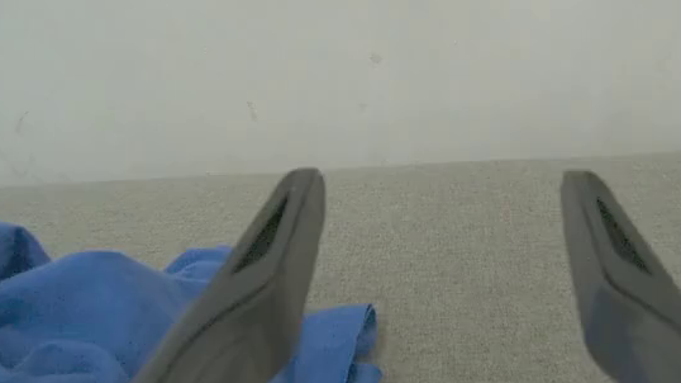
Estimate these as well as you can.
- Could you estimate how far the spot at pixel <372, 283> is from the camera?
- Approximately 13.4 inches
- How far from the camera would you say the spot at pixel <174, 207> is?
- Approximately 17.6 inches
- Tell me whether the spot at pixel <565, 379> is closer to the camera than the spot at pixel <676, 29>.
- Yes
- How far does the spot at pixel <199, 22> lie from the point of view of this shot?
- Approximately 22.2 inches
